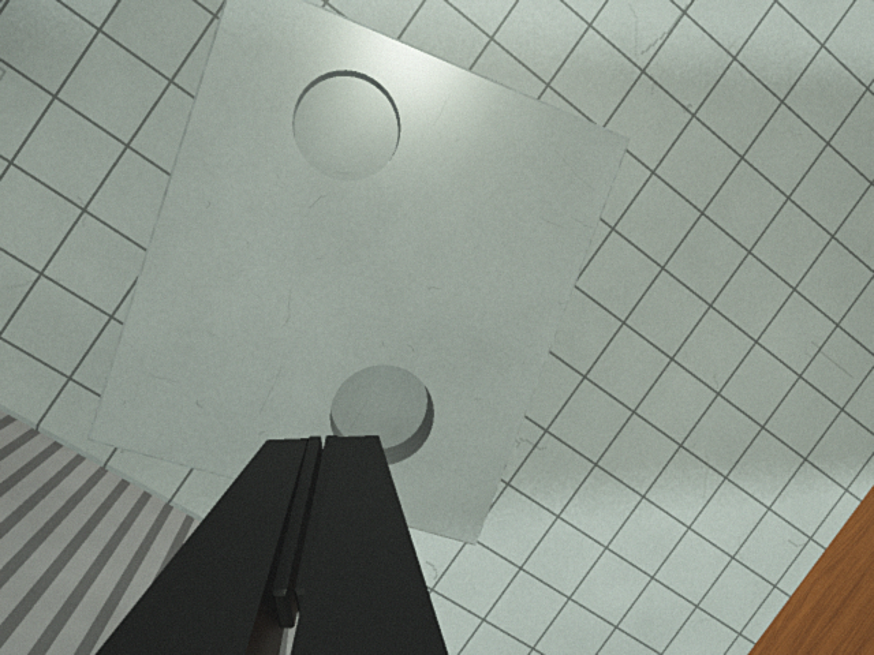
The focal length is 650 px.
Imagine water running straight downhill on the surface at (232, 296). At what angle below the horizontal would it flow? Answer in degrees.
0°.
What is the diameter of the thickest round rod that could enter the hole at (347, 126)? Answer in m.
0.02m.
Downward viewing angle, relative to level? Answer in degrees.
77°.
